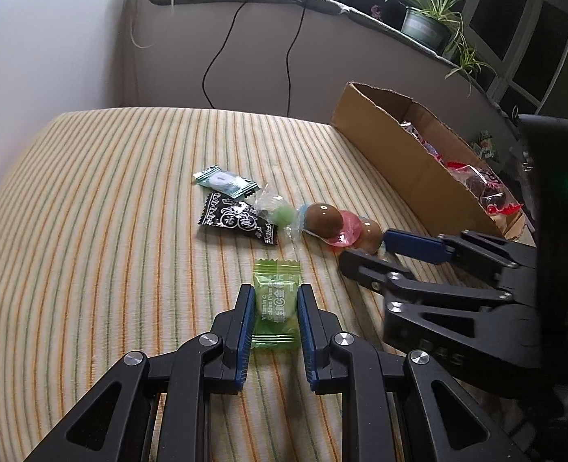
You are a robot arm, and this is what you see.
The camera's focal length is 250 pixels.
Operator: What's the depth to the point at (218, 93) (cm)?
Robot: approximately 49.4 cm
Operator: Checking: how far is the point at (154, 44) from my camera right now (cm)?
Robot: approximately 36.5 cm
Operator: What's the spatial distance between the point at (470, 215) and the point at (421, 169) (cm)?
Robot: approximately 6.4 cm
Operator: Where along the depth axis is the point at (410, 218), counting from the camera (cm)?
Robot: approximately 22.4 cm
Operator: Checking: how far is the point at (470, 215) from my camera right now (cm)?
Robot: approximately 17.2 cm
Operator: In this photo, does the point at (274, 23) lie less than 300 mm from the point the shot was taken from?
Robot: nope
